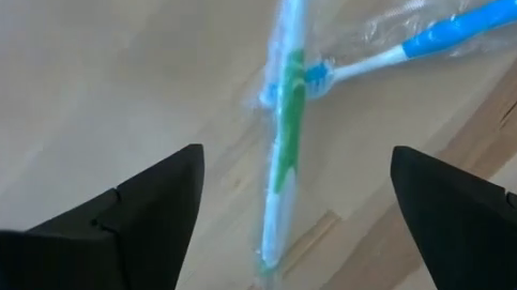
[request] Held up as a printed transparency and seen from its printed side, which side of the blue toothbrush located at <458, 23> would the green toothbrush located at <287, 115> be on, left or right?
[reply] left
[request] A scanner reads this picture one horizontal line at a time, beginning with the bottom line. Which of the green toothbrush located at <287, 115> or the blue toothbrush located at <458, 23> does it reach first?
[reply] the green toothbrush
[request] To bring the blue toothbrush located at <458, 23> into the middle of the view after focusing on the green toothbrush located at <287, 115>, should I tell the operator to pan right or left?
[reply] right
